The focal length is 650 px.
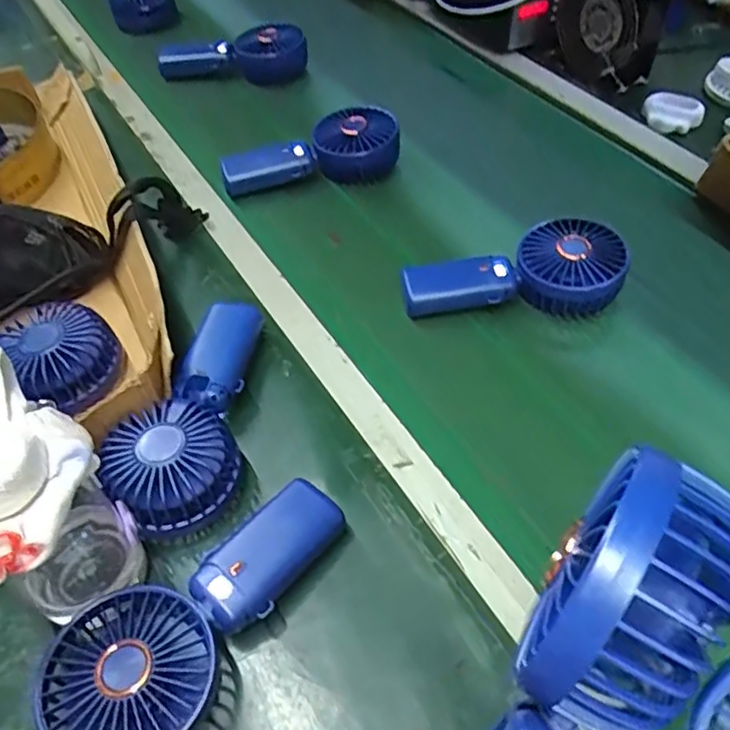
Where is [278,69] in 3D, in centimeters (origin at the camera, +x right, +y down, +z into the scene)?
(-10.8, -36.9, 81.1)

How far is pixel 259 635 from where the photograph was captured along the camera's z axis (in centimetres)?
37.5

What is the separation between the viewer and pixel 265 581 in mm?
369

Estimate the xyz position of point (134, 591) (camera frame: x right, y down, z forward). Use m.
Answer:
(-0.126, 0.124, 0.356)

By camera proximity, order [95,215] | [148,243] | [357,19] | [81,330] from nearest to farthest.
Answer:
1. [81,330]
2. [148,243]
3. [95,215]
4. [357,19]

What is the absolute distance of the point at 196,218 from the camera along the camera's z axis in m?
0.622

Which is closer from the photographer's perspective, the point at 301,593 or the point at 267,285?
the point at 301,593

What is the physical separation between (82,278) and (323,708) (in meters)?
0.379

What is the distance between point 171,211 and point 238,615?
1.268 feet

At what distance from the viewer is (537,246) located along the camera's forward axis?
537mm

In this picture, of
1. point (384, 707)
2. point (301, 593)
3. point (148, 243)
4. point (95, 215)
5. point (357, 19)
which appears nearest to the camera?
point (384, 707)

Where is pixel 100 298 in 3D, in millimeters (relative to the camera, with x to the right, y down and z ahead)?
(-225, -56, 554)

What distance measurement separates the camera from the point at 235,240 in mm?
616

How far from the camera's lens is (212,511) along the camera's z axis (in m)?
0.409

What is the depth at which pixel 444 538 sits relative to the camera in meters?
0.414

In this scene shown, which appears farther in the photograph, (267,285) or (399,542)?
(267,285)

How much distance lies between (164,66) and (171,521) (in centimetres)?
62.6

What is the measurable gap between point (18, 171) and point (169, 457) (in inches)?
14.32

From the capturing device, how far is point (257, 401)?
478 millimetres

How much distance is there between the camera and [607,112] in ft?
2.426

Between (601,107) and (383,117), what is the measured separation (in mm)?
279

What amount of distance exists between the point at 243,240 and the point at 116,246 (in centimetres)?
11.3

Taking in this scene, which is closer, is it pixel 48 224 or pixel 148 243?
pixel 48 224
